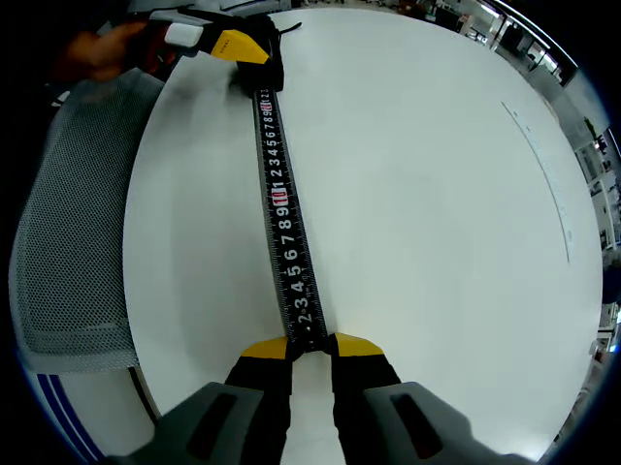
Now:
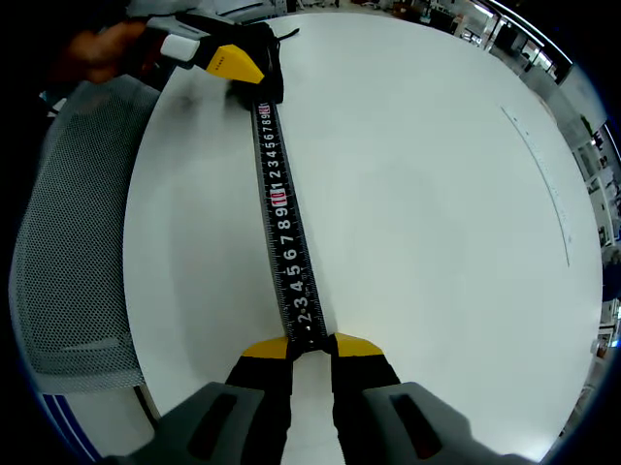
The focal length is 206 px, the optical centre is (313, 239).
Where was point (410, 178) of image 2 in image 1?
[408, 165]
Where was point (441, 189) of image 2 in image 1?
[439, 177]
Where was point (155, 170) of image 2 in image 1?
[158, 156]
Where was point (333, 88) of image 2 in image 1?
[334, 79]
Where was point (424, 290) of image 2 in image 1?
[420, 274]
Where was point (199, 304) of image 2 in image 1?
[196, 284]
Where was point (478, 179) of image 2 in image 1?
[476, 170]
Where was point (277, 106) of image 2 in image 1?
[278, 96]
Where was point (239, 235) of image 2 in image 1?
[238, 216]
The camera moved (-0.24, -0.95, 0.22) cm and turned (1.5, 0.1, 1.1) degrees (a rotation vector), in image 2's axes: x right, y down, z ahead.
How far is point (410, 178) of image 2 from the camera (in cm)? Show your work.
In image 1: (408, 165)
Lens distortion: too large to triangulate
Estimated depth ≈ 15.0 cm
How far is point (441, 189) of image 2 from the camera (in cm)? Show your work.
In image 1: (439, 177)
Lens distortion: too large to triangulate
Estimated depth ≈ 14.8 cm
